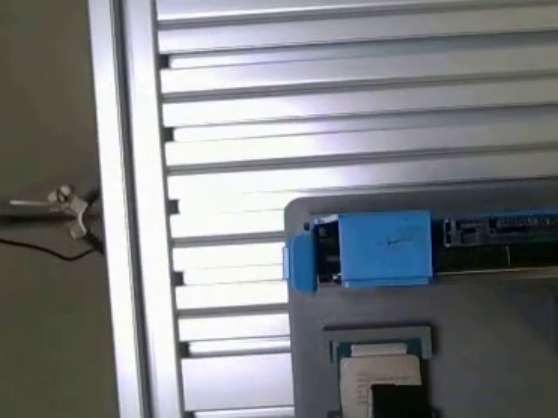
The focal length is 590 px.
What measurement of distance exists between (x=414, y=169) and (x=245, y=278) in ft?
0.36

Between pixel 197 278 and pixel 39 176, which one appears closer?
pixel 197 278

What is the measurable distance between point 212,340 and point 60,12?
1057 millimetres

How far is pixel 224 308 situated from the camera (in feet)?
1.10

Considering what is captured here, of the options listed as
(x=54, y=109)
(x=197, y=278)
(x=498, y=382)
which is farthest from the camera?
(x=54, y=109)

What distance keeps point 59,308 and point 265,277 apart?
3.228 feet

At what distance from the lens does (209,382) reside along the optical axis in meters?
0.33

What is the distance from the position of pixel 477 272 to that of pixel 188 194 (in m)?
0.20

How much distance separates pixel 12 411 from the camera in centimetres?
122.4

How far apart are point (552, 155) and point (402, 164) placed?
83 mm

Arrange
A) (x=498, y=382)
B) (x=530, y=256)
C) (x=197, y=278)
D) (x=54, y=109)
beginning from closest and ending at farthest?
(x=530, y=256) → (x=498, y=382) → (x=197, y=278) → (x=54, y=109)

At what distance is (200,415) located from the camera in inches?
13.32

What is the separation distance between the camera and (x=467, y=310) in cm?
30.9

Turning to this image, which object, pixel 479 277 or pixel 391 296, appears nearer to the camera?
pixel 479 277

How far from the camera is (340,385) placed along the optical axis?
0.30 m

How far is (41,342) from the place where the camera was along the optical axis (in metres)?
1.21

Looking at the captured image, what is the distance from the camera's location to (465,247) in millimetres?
166

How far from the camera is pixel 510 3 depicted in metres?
0.32

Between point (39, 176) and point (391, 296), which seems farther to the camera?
point (39, 176)

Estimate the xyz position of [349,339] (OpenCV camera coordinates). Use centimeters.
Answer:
(3.7, 6.9, 30.7)

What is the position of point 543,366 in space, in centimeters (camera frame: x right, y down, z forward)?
(14.3, 8.5, 30.3)

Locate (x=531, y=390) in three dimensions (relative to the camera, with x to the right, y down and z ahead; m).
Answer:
(0.137, 0.099, 0.304)

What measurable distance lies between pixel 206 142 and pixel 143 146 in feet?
0.12
